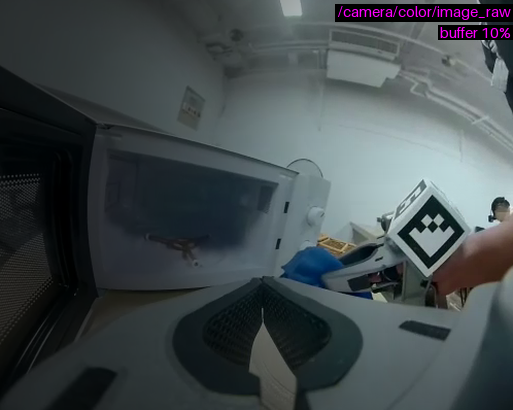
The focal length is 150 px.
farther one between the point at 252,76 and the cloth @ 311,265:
point at 252,76
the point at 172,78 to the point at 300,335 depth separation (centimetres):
148.0
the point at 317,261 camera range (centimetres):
21.8
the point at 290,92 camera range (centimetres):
220.0
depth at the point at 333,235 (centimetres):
207.6
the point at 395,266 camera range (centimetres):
14.0
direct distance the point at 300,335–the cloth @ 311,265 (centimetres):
16.2
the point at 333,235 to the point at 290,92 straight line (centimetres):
233.9
